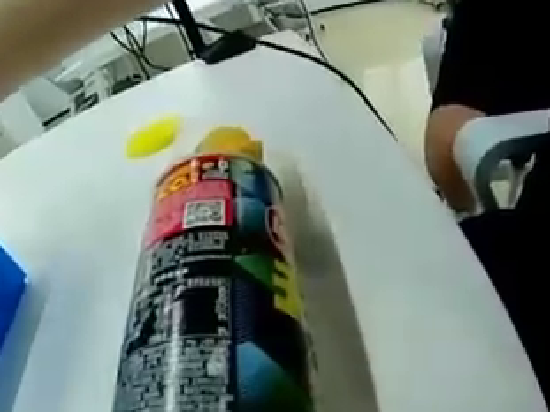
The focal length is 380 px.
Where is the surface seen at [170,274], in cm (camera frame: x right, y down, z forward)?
(-3.3, 2.1, 11.2)

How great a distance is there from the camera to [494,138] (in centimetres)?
37.3

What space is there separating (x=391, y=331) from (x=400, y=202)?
0.277ft

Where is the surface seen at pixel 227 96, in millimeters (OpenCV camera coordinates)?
(-53, -130, 425)

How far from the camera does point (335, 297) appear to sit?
17.1cm

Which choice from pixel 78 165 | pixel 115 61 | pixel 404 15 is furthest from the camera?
pixel 404 15

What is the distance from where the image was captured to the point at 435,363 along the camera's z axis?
5.16 inches

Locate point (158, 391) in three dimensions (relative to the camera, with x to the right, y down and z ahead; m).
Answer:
(-0.028, 0.045, 0.080)

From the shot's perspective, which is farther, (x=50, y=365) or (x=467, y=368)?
(x=50, y=365)

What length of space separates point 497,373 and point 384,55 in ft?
9.26

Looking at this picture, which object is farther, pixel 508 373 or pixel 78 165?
pixel 78 165

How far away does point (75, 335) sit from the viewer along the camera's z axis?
0.639 ft

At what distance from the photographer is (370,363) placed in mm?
140

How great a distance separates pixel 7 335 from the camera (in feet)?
0.70

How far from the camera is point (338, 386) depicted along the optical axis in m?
0.14

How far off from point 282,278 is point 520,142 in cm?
38.7

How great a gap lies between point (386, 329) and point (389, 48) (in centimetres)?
294.5

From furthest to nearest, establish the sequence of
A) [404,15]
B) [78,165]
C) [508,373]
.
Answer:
[404,15] > [78,165] > [508,373]

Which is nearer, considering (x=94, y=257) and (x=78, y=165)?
(x=94, y=257)

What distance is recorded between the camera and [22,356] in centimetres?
19.2

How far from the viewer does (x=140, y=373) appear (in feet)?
0.28

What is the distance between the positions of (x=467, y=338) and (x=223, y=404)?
0.11m

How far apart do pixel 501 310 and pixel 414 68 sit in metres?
2.48
